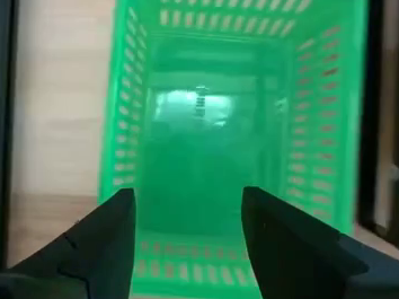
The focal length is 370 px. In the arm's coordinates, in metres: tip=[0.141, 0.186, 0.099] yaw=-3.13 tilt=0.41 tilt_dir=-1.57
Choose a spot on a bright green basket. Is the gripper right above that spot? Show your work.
Bright green basket: at (229, 104)
Going straight down, the gripper lands at: (171, 183)
Gap right in the picture ~ 0.037 m
Gap up in the picture ~ 0.049 m
Picture right, in the arm's axes = (cos(yaw), sin(yaw)) = (cos(-3.13), sin(-3.13)) = (-1.000, -0.012)
Picture up, in the arm's axes = (-sin(yaw), cos(yaw)) = (0.012, -1.000)
Move = gap right * picture right + gap up * picture up = 0.037 * (-1.000, -0.012) + 0.049 * (0.012, -1.000) = (-0.036, -0.049) m
Goal = tip + move = (0.141, 0.186) + (-0.036, -0.049) = (0.105, 0.137) m
Distance to move = sqrt((-0.036)**2 + (-0.049)**2) = 0.061 m
Lined up (within 0.02 m)? 0.061 >= 0.02, so no
